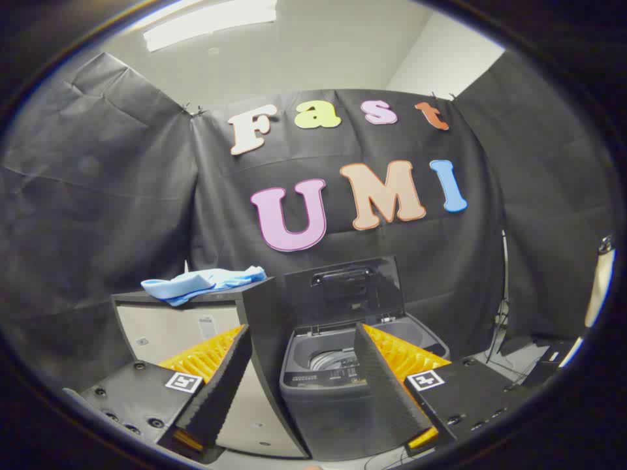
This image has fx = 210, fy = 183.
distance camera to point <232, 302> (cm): 32
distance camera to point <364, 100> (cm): 93
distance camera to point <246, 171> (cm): 91
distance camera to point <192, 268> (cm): 84
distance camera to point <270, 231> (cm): 88
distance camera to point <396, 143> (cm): 88
